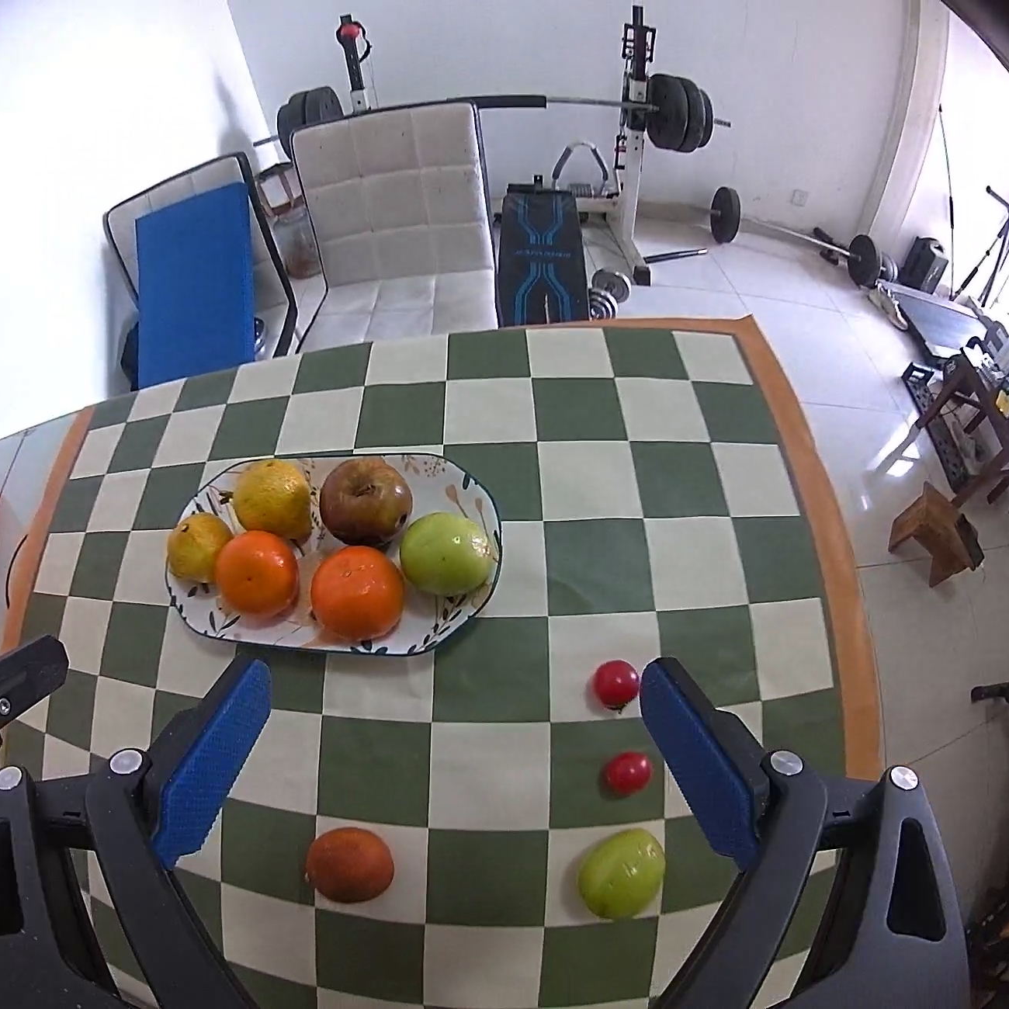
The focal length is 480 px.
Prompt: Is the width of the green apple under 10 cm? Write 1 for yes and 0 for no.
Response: 1

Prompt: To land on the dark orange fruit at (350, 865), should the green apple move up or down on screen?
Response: down

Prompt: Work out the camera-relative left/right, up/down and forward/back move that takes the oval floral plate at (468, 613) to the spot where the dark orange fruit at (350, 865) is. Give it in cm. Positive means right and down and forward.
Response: -7.0, 14.1, -8.5

